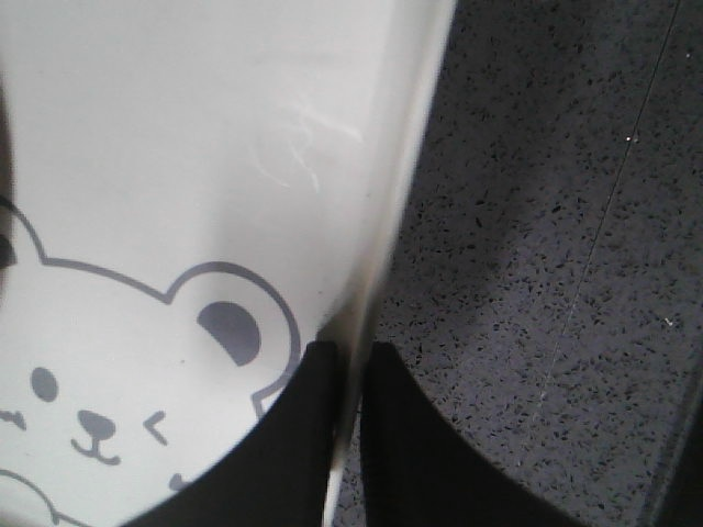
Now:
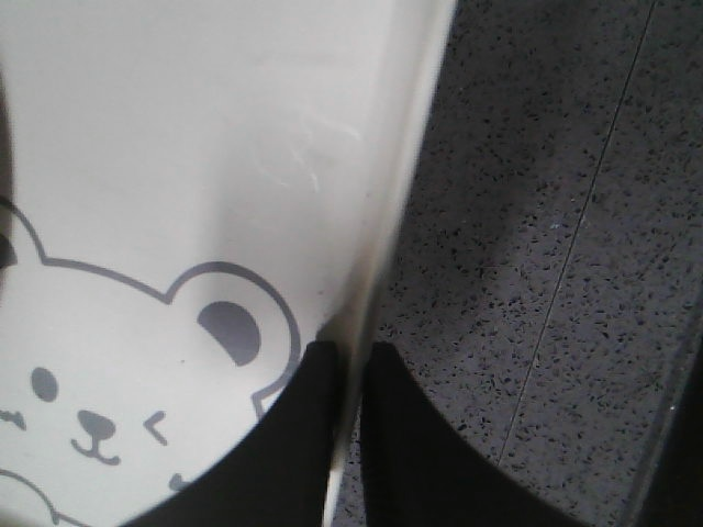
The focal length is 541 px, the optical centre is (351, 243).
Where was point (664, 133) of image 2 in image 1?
out of view
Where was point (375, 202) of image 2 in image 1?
moved
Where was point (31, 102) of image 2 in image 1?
out of view
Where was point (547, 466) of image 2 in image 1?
[645, 246]
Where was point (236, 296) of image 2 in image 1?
moved
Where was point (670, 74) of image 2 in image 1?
out of view
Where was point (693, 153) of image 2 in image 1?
out of view
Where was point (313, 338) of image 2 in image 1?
moved
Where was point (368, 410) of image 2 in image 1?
on the gripper
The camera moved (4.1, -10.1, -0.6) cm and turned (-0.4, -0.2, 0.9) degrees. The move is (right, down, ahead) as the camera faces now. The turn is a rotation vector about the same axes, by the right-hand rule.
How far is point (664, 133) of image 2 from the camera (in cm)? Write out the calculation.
In image 1: out of view, so can't triangulate
Depth by eye: about 23.8 cm
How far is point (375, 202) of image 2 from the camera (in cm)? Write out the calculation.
In image 1: it moved, so can't triangulate
Depth by eye: about 12.2 cm
